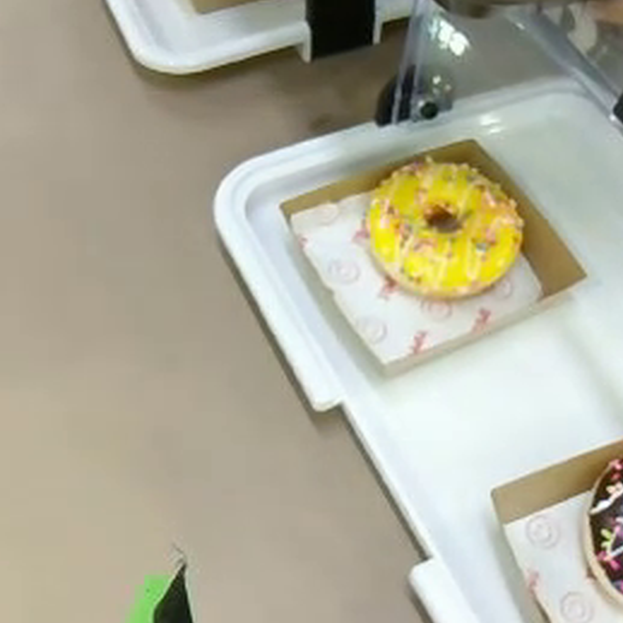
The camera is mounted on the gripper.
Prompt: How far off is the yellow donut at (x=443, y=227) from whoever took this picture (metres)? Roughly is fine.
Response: The camera is 0.52 metres from the yellow donut at (x=443, y=227).

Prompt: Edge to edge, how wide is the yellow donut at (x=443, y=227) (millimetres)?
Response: Around 91 millimetres, I'd say.

